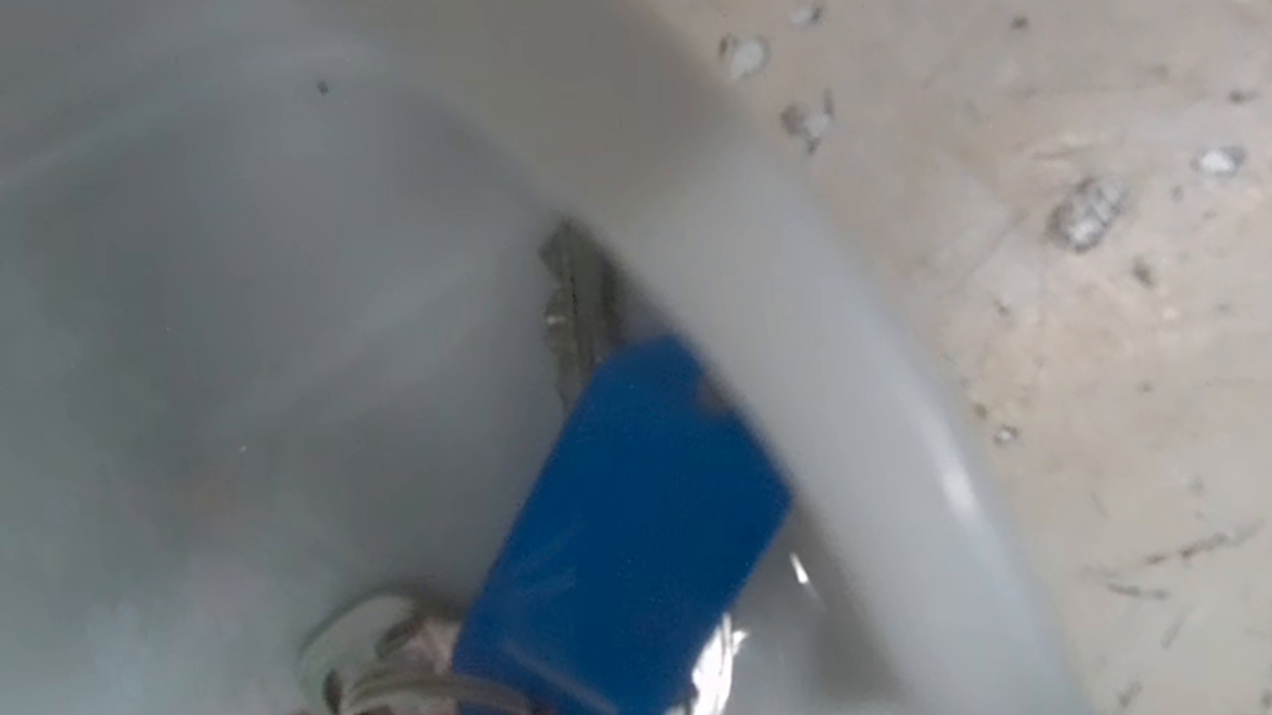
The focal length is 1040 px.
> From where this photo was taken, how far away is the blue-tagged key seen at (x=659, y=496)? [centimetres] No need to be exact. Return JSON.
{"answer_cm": 10}
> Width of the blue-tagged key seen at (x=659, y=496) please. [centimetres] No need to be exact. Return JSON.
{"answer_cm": 2}
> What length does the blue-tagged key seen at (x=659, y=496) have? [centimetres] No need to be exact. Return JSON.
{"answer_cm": 4}
